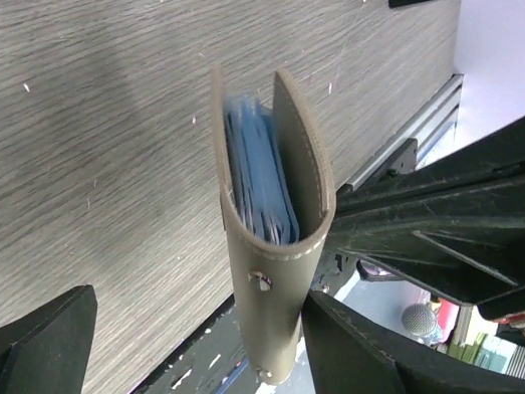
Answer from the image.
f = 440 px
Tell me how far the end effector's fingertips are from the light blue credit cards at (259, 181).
approximately 5.0cm

